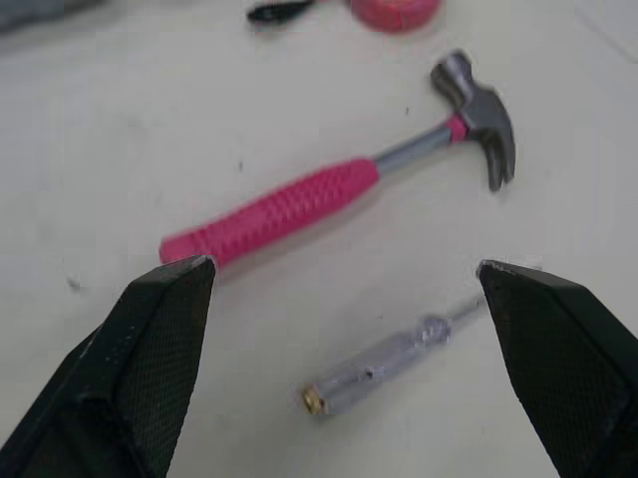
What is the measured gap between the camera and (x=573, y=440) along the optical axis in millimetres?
66

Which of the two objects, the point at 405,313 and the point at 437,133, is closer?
the point at 405,313

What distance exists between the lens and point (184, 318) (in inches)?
3.11

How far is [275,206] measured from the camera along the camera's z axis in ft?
0.551

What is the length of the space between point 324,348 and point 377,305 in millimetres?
29

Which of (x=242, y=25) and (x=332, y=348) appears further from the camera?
(x=242, y=25)

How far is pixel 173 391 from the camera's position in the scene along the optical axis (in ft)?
0.238

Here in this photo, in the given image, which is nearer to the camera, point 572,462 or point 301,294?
point 572,462

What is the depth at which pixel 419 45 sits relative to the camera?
21.5 centimetres

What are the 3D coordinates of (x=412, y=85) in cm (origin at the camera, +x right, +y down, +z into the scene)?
(5.0, -8.4, 20.7)

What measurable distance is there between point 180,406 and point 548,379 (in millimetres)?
71

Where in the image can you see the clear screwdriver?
(384, 358)

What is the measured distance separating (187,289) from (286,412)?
3.51 inches

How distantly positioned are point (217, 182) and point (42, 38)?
0.362 ft

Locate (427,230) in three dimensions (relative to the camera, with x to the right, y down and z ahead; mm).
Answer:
(51, -5, 183)

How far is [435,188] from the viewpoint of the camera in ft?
0.625

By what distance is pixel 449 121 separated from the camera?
0.201m

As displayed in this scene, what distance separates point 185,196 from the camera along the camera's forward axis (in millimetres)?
172
